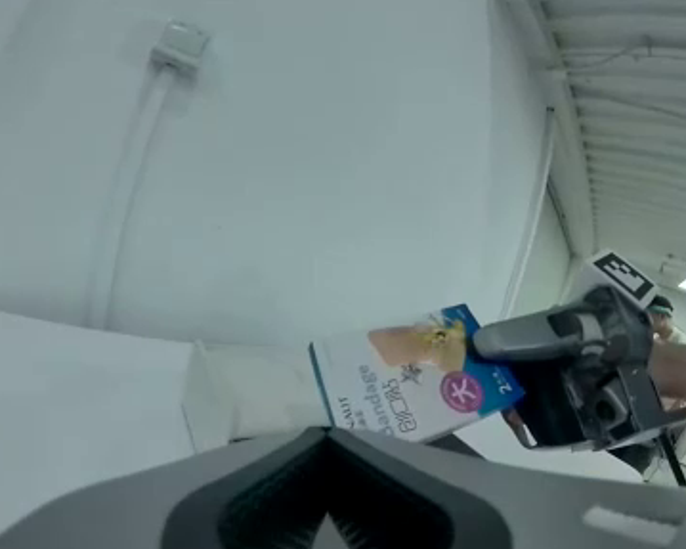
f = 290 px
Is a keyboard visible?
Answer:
No.
What's the range from the camera to the spot at (214, 238) in meters?
Answer:
0.527 m.
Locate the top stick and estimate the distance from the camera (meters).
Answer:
Not in frame.
I'm checking: the bandage box further than 0.07 m from the camera?
Answer:
Yes.
